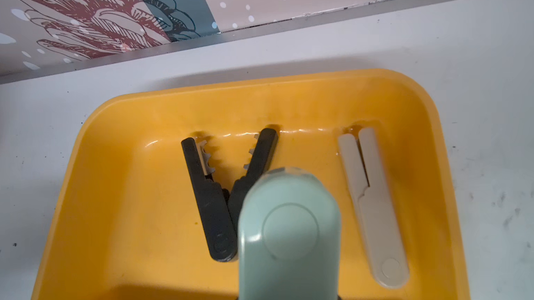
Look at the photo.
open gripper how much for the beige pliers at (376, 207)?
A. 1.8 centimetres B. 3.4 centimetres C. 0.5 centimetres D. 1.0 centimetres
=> B
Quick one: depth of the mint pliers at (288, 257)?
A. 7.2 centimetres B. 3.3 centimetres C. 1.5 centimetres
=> A
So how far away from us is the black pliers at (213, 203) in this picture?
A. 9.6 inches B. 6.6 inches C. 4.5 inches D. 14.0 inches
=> A
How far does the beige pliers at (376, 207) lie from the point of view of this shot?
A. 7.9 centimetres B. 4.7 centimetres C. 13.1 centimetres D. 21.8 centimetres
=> D
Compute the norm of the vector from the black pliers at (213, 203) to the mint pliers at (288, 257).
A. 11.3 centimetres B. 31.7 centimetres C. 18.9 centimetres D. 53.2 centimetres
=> C
